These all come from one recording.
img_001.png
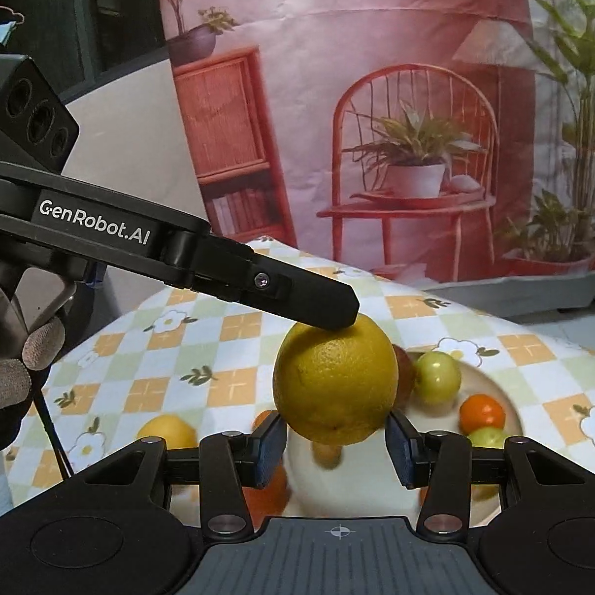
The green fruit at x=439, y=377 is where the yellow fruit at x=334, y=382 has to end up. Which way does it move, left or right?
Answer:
right
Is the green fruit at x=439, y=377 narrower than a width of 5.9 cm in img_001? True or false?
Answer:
true
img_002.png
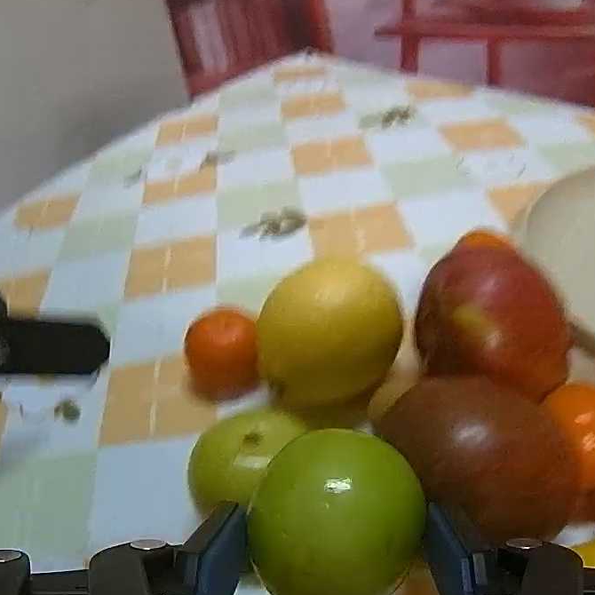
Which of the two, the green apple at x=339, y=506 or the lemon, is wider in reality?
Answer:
the lemon
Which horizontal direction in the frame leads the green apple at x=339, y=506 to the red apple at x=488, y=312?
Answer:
right
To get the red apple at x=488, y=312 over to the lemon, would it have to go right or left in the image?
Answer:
left
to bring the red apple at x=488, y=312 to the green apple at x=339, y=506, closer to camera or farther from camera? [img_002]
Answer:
closer
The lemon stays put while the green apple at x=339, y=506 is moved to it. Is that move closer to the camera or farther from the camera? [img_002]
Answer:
farther
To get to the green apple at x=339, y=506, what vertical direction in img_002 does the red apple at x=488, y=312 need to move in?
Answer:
down
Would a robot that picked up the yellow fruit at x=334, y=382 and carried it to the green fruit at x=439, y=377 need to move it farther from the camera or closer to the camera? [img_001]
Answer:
farther
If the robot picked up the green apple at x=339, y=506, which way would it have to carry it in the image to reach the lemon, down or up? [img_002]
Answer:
up
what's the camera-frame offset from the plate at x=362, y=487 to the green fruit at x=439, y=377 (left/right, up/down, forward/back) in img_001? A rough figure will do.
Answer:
right: 7 cm, up: 8 cm, forward: 3 cm
